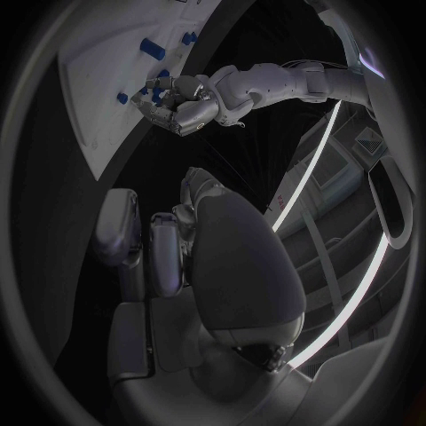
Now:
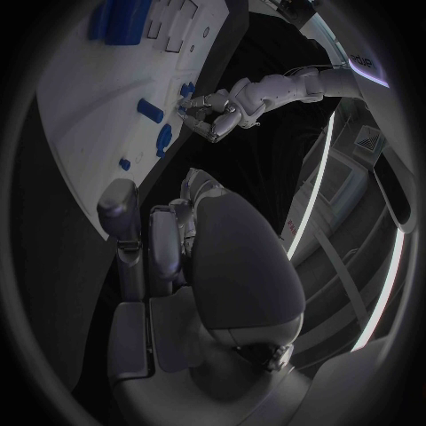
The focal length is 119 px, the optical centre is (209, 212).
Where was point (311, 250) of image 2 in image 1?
[297, 228]
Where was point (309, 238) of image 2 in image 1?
[296, 215]
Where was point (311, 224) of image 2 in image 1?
[299, 203]
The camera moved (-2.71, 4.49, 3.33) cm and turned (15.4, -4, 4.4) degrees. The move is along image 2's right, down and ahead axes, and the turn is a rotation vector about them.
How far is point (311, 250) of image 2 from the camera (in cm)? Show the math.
In image 1: (297, 228)
Lens distortion: too large to triangulate
Depth by eye ≈ 190.8 cm
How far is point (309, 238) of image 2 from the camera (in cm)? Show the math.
In image 1: (296, 215)
Lens distortion: too large to triangulate
Depth by eye ≈ 196.8 cm
